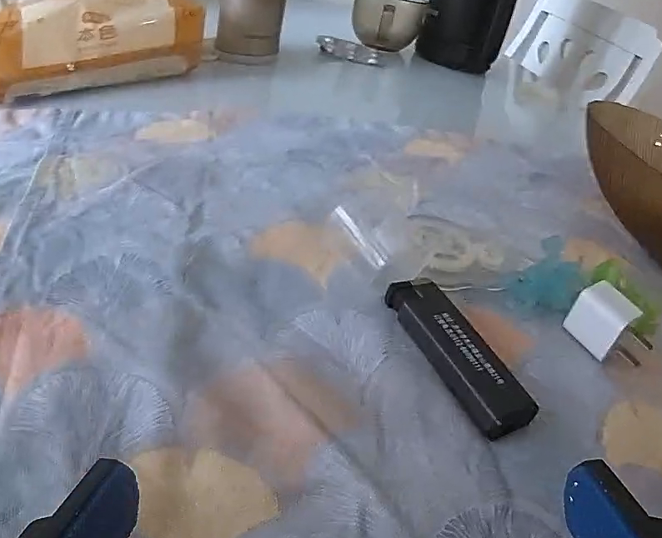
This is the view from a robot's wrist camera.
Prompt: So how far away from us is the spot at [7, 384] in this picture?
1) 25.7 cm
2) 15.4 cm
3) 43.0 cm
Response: 2

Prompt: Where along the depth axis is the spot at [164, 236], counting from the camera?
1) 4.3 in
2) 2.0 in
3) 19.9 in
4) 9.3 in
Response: 4

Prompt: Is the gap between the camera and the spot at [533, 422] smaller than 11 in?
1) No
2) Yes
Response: 2

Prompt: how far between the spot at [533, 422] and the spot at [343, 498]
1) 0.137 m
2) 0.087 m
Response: 2

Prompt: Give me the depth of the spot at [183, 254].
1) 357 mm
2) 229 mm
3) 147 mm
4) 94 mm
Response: 2

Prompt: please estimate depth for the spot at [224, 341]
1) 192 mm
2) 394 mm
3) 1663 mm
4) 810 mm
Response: 1

